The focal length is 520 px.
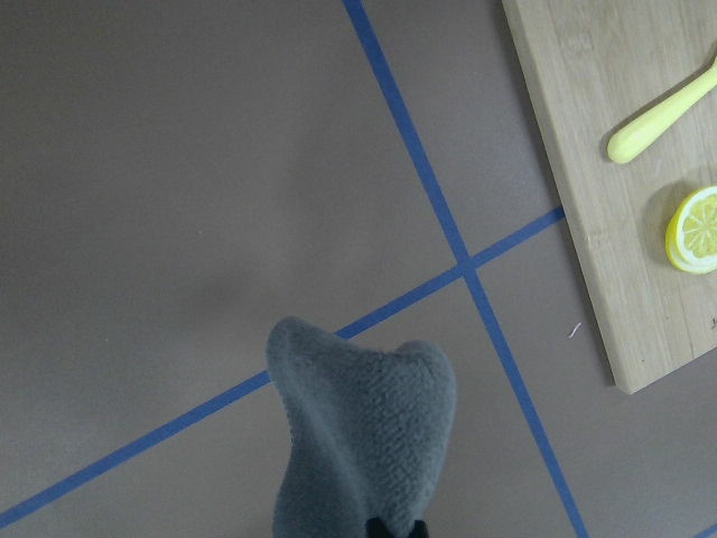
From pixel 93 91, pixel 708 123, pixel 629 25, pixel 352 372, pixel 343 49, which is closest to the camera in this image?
pixel 352 372

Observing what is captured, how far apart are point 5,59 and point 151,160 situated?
0.285 ft

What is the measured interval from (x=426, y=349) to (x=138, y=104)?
0.227 meters

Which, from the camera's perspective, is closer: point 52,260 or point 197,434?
point 52,260

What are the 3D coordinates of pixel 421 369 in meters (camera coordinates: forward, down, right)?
(0.158, 0.029, 0.019)

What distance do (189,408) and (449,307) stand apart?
7.62 inches

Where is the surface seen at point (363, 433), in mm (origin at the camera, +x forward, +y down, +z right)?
(154, 48, 1)

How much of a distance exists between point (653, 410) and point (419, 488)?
39.1cm

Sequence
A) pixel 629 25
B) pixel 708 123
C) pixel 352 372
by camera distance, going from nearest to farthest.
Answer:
pixel 352 372, pixel 629 25, pixel 708 123

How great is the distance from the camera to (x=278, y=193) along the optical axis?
0.326m

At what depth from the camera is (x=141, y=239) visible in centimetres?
31.5

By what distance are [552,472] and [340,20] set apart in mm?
390

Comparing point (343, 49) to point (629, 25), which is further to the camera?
point (629, 25)

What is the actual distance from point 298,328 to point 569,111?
0.243 metres

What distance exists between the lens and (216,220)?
0.322 m

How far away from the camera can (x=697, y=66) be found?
351mm

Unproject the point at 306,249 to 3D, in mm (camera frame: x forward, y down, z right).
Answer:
(341, -15, -34)

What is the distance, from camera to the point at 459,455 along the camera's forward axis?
1.368 feet

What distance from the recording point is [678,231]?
0.362 metres

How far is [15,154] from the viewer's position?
0.940 feet

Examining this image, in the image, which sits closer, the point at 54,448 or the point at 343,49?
the point at 343,49

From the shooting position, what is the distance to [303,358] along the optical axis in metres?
0.187

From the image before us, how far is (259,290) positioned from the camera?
34.1 cm
